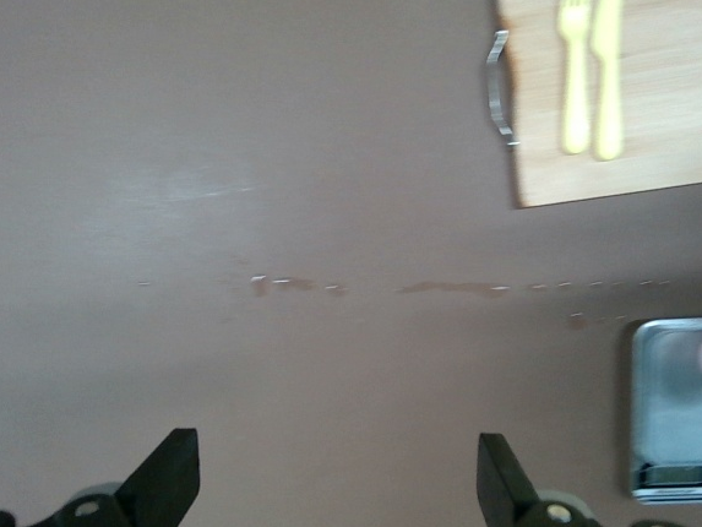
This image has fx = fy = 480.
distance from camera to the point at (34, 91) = 509 millimeters
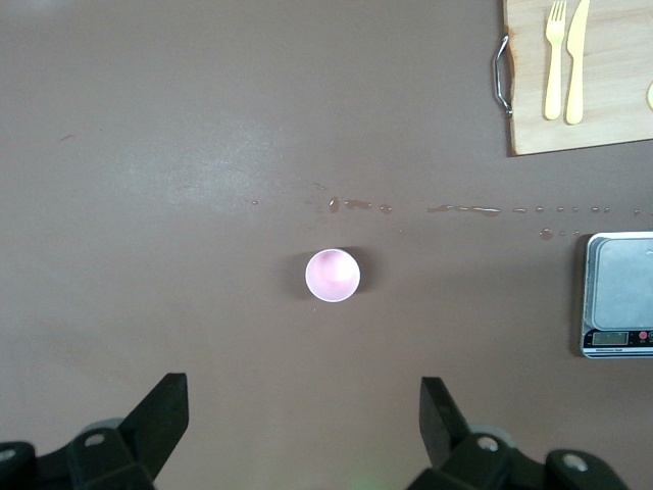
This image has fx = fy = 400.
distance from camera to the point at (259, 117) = 616 millimeters
